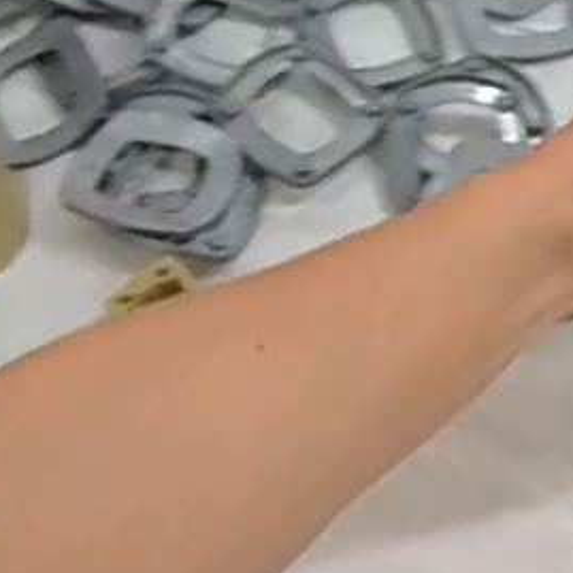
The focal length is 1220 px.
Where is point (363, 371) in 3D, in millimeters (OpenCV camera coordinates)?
(17, 19, 274)

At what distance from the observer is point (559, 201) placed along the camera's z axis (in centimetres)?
28.4

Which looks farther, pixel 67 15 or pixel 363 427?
pixel 67 15

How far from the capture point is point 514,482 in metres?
0.41

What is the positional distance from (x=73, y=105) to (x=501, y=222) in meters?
0.26

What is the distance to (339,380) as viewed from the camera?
0.890 ft

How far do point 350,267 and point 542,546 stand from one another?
164 mm

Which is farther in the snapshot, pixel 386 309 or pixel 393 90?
pixel 393 90

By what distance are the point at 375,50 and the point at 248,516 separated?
285 millimetres

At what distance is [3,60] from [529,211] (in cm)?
30.5

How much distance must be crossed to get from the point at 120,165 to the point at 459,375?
0.23 m

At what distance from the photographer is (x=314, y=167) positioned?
18.49 inches

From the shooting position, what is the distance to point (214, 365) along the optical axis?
26.1 cm

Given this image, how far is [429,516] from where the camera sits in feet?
1.31

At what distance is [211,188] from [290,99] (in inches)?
2.39

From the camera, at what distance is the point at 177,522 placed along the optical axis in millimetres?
258

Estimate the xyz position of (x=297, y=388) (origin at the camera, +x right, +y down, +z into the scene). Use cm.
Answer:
(0.3, 2.2, 26.8)

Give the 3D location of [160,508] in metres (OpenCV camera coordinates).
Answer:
(-0.025, 0.044, 0.256)

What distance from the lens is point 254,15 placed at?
522 mm

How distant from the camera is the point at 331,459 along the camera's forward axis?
27.6 centimetres
